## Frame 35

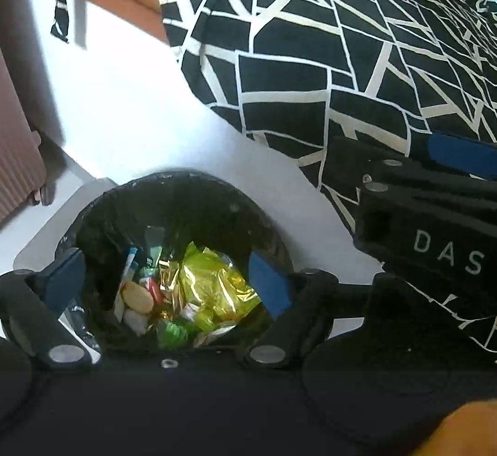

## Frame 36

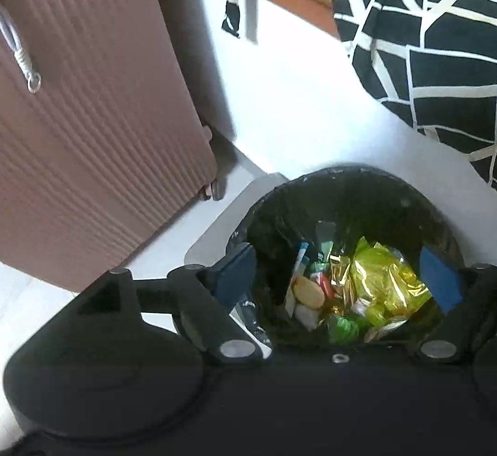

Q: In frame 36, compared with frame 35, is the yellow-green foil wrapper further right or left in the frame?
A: right
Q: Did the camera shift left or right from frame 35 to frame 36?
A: left
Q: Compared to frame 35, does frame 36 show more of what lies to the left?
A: yes
